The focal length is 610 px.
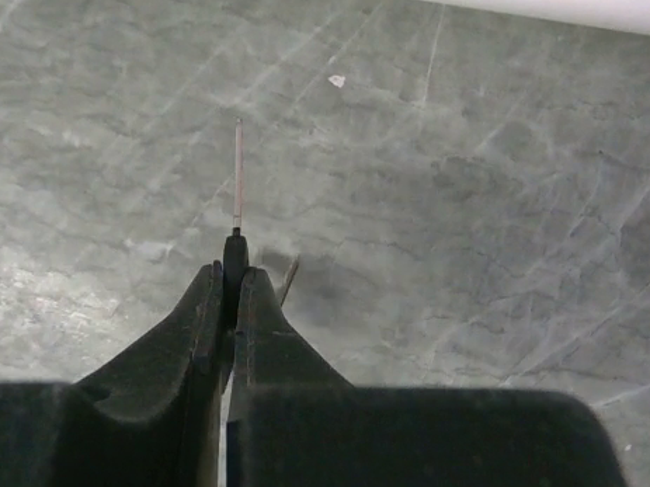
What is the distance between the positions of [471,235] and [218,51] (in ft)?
0.34

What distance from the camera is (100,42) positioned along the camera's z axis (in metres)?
0.20

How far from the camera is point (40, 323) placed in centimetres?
21.5

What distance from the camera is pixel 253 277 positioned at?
13.3 cm

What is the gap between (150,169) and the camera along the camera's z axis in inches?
8.07

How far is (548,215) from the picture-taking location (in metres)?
0.20

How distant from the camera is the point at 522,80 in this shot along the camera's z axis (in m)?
0.20

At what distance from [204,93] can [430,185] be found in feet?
0.27

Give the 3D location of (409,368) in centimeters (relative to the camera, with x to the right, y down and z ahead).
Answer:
(2.7, 4.1, 21.1)

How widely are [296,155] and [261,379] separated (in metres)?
0.13

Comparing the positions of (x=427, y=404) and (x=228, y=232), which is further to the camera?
(x=228, y=232)

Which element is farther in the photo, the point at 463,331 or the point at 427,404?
the point at 463,331

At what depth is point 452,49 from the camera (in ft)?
0.64

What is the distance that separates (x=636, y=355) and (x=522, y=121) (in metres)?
0.08

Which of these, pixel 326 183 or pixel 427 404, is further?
pixel 326 183

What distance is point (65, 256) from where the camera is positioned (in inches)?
8.32

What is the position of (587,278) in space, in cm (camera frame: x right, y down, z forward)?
(8.2, 1.1, 20.3)

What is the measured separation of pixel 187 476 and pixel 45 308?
170 mm

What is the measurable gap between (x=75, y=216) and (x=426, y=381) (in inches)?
5.27

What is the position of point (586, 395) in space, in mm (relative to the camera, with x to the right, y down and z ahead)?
(83, 48, 209)

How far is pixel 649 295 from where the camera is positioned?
203 mm
